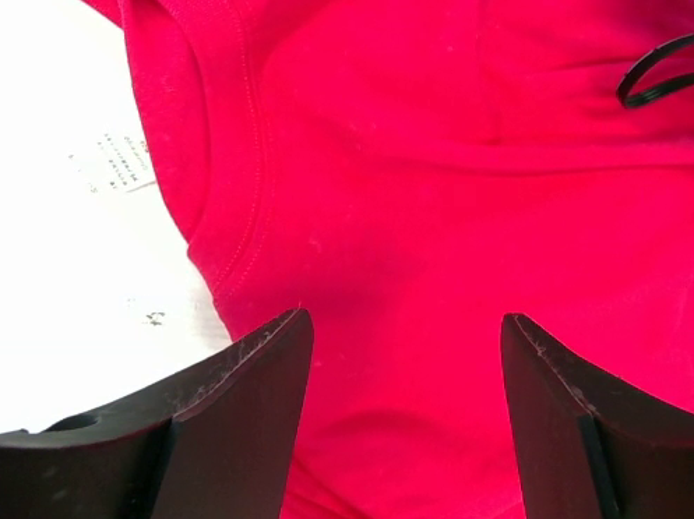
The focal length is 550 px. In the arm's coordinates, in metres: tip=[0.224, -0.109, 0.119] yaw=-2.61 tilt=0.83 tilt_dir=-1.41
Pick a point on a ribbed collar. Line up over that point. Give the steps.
Ribbed collar: at (215, 126)
Spot straight below the gripper: (332, 272)
Gap right in the image ~ -0.046 m
Gap up in the image ~ 0.060 m
Image right, in the arm's axes = (cos(yaw), sin(yaw)) = (cos(-2.61), sin(-2.61)) = (-0.862, -0.507)
Image up, in the arm's axes = (-sin(yaw), cos(yaw)) = (0.507, -0.862)
Move = gap right * image right + gap up * image up = -0.046 * (-0.862, -0.507) + 0.060 * (0.507, -0.862) = (0.070, -0.028) m
Goal = tip + move = (0.224, -0.109) + (0.070, -0.028) = (0.294, -0.137) m
Length of the move = sqrt(0.070**2 + (-0.028)**2) = 0.075 m
Lined up before the move (within 0.02 m)? 0.075 >= 0.02, so no
